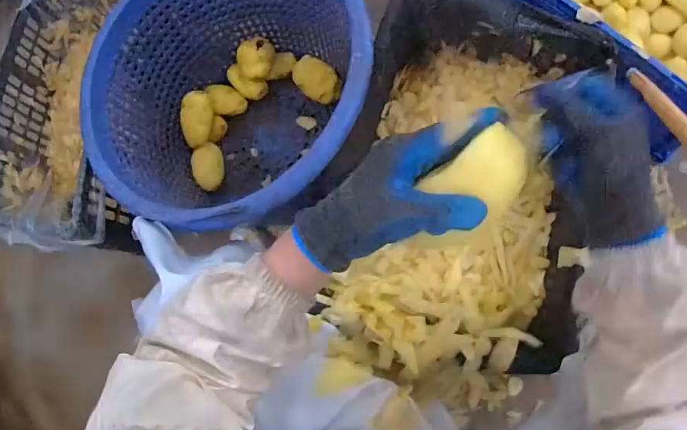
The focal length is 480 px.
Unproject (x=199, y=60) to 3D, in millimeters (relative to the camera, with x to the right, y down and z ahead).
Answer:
(-294, -292, 878)

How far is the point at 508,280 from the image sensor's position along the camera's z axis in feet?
2.217

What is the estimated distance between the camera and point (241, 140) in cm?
97.2

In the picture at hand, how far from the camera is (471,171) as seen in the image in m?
0.340

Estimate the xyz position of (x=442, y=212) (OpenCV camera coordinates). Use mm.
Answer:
(69, -1, 330)

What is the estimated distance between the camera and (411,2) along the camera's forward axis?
2.137 feet

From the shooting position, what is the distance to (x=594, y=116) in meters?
0.306

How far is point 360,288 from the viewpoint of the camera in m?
0.603

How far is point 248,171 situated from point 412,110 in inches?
14.09

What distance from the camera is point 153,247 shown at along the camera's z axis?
48.6 centimetres

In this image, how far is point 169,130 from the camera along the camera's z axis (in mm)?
866

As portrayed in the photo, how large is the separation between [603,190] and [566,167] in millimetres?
38

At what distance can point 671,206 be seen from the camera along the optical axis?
2.744 ft

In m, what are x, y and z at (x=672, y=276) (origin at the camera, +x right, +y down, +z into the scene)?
(0.233, 0.053, 0.282)
